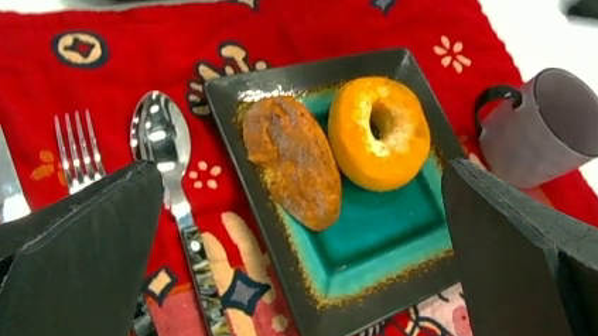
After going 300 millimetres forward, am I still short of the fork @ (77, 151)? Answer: no
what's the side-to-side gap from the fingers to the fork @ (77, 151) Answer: left 152 millimetres
